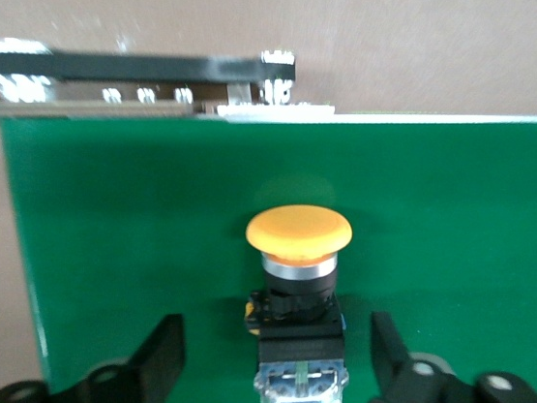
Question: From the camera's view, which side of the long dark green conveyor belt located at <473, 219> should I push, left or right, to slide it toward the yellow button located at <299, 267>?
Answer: Right.

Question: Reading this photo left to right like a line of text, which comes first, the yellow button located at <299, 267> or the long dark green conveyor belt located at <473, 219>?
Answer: The yellow button.

